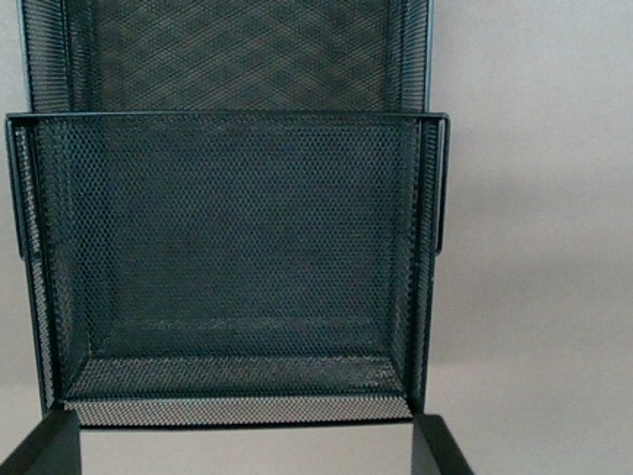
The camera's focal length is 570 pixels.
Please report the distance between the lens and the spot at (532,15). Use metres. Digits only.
0.466
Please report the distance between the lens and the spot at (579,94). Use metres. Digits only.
0.486
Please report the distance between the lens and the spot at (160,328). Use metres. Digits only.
0.499
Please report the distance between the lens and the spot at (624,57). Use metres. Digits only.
0.482
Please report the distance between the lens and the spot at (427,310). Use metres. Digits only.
0.362
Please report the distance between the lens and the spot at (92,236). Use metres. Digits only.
0.447
